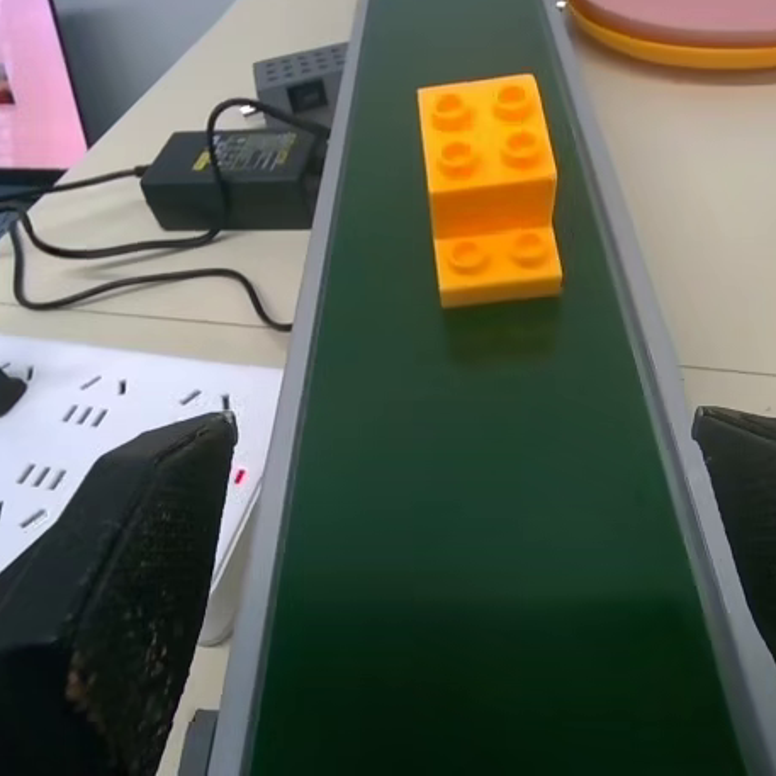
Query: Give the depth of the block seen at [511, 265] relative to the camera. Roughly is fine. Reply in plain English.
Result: The block seen at [511, 265] appears at a camera distance of 7 inches.
